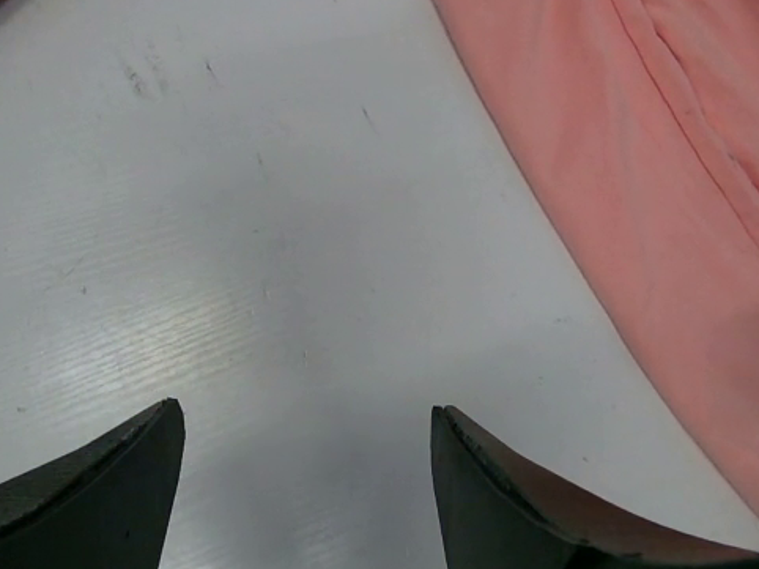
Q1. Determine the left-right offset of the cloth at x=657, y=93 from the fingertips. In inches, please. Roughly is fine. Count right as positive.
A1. 7

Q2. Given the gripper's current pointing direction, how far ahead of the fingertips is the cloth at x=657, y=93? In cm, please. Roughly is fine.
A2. 25

